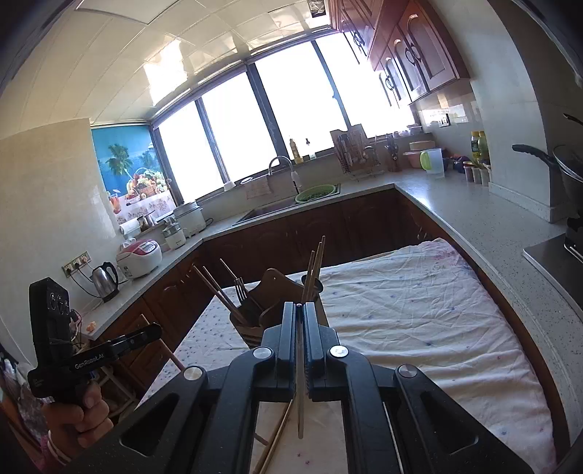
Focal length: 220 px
Camera-to-table cloth at pixel (x=418, y=313) range?
Answer:
The table cloth at pixel (x=418, y=313) sits about 38.6 centimeters away.
Which is more close to camera, point (x=182, y=214) or point (x=239, y=173)?
Answer:
The closer one is point (x=182, y=214).
Is distance camera to point (x=388, y=332) smaller than 59 centimeters? (yes/no)
Answer:
Yes.
Is the distance from the camera to point (x=278, y=257) greater than the distance to point (x=262, y=315)? (yes/no)
Answer:
Yes.
From where the camera stands, is point (x=356, y=241) or point (x=164, y=369) closer?
Answer:
Closer: point (x=164, y=369)
How far apart are point (x=182, y=214) and the table cloth at pixel (x=418, y=313) in real space, point to point?
Answer:
Somewhere around 200.7 centimeters.
What is the Euclidean distance between point (x=278, y=257) and point (x=388, y=332)?
Answer:
I'd say 126.0 centimeters.
